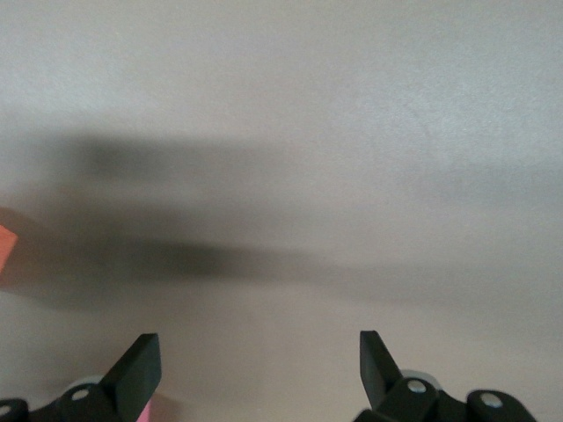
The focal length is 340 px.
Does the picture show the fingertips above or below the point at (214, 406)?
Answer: above
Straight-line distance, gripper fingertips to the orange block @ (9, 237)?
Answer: around 258 millimeters
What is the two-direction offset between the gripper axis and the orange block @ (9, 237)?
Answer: left: 222 millimeters / up: 23 millimeters
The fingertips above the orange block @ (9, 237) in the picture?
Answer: no
